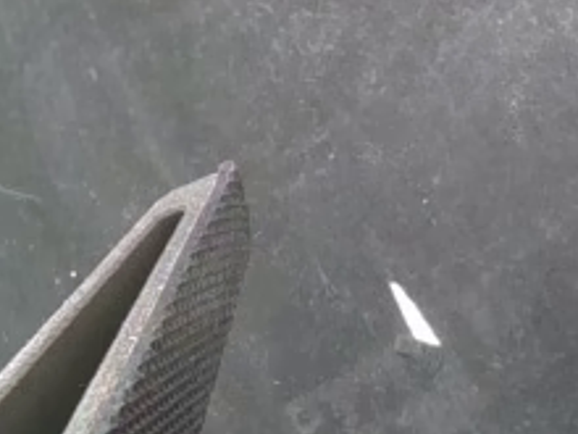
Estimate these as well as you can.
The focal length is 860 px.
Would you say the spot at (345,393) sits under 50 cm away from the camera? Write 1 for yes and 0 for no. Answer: 1
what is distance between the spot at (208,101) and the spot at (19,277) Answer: around 8.3 cm
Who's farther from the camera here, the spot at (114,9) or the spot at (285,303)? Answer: the spot at (114,9)
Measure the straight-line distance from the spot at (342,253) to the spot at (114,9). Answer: around 12.9 cm
